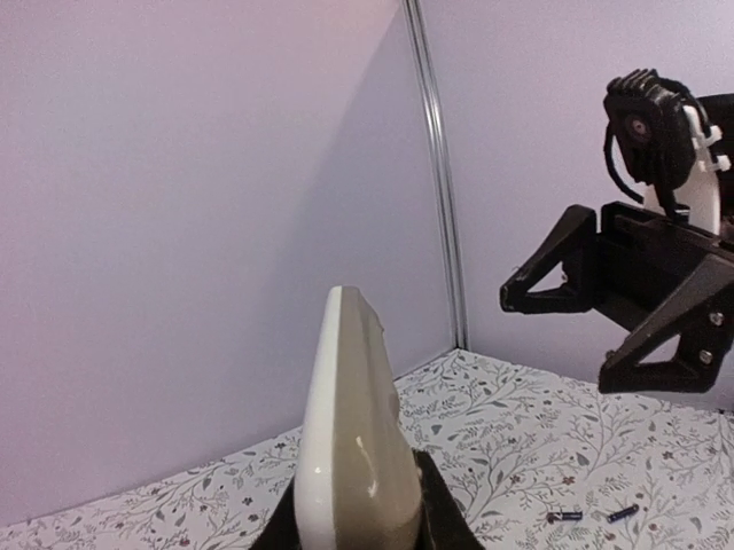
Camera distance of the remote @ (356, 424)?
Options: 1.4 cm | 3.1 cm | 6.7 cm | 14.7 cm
6.7 cm
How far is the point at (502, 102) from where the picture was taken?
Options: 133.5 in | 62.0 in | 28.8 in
28.8 in
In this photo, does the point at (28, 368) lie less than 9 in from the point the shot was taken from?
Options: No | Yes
No
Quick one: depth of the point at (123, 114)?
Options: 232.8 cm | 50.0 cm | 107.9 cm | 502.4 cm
50.0 cm
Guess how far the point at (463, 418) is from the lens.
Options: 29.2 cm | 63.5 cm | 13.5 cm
63.5 cm
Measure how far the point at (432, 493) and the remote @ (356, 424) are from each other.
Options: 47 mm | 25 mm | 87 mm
25 mm
